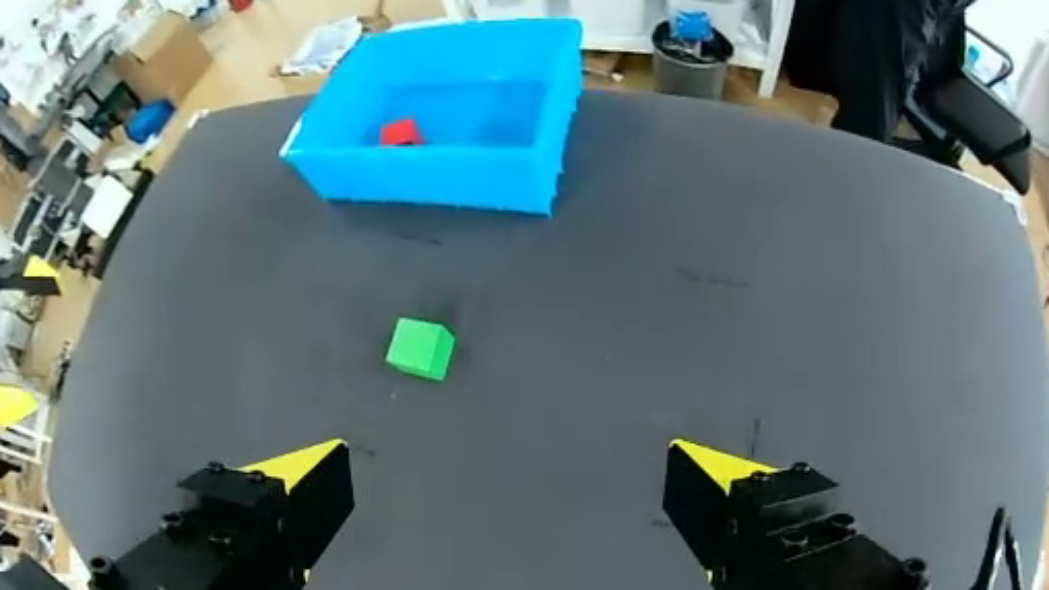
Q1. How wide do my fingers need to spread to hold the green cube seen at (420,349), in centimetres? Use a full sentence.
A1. The width across the green cube seen at (420,349) works out to 4cm.

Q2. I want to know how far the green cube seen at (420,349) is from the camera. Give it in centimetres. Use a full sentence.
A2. Measured from the camera, the green cube seen at (420,349) is 26cm away.

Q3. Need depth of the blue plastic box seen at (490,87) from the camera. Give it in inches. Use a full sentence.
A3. In camera coordinates, the blue plastic box seen at (490,87) has a depth of 15in.

